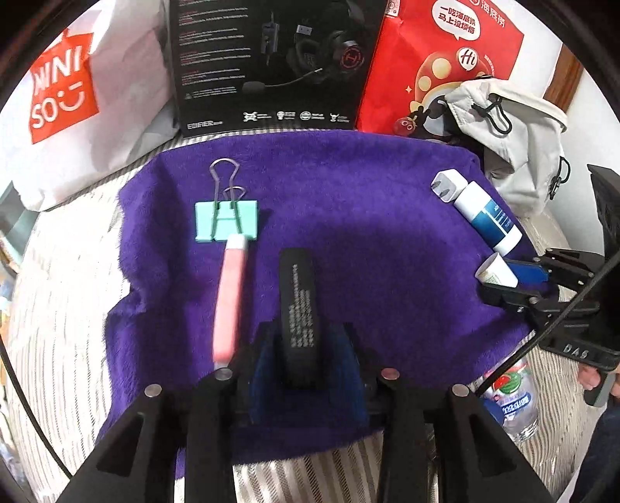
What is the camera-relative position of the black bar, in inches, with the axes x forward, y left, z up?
[5.0, 0.1, -0.9]
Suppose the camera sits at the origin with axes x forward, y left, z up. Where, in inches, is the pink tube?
[4.7, 1.6, -0.6]
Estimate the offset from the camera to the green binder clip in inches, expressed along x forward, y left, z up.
[5.8, 2.1, 1.1]
